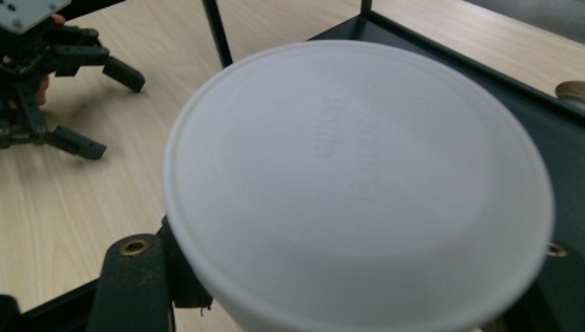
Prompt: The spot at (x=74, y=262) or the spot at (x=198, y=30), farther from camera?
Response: The spot at (x=198, y=30).

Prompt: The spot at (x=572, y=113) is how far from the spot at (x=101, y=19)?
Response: Roughly 0.561 metres.

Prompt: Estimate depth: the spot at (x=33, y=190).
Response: Roughly 0.253 metres.

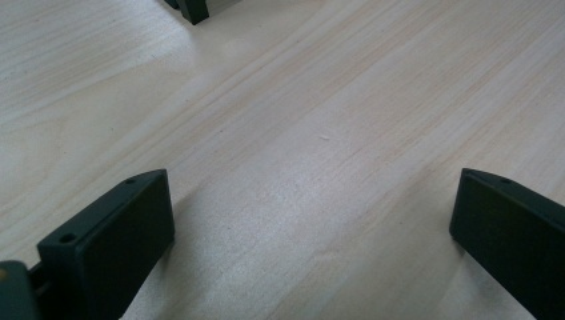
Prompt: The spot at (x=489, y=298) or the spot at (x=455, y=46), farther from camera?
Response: The spot at (x=455, y=46).

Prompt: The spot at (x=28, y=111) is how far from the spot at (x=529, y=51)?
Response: Roughly 0.298 metres.

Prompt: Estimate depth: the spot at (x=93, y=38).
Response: Roughly 0.188 metres.

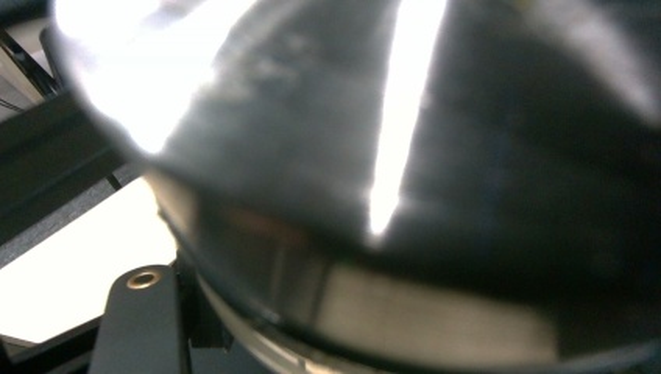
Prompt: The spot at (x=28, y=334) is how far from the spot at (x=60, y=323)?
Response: Roughly 0.024 metres.

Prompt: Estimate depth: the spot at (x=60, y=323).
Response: Roughly 0.319 metres.

